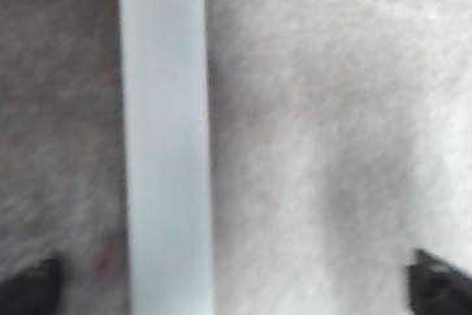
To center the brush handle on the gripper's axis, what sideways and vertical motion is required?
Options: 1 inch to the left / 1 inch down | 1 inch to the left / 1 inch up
1 inch to the left / 1 inch up

